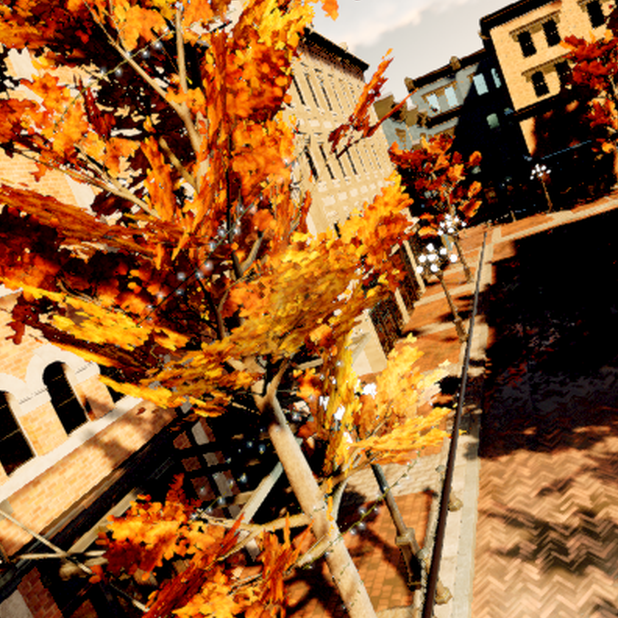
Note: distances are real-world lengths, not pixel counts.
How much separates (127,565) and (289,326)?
9.38 ft

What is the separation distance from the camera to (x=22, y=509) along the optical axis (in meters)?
7.62

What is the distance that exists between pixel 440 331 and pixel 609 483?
1137 cm

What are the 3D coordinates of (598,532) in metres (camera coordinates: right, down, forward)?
(4.58, 3.50, 7.58)

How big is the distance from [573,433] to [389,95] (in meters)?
24.8

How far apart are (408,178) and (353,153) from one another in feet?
22.8

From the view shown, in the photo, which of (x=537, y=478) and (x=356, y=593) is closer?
(x=356, y=593)

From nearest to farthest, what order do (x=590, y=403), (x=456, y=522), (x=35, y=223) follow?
(x=35, y=223), (x=456, y=522), (x=590, y=403)

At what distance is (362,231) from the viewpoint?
17.0 feet

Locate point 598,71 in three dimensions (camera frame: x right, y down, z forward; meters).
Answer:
(17.94, -14.76, 27.51)

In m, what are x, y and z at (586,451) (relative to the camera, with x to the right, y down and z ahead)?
(5.48, 2.79, 9.39)

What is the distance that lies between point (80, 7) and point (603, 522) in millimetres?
9852

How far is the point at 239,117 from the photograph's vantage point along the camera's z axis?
413 centimetres

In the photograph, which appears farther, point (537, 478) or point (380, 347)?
point (380, 347)

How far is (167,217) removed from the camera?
4.37 meters

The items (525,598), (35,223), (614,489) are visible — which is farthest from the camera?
(614,489)

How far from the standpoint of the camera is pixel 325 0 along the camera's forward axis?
19.4 feet

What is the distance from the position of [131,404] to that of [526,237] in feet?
90.4

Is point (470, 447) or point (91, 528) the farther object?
point (470, 447)

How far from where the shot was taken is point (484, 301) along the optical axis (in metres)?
20.7

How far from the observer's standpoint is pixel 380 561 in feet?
30.2

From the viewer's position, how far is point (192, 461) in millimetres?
10474

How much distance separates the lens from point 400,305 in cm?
2237
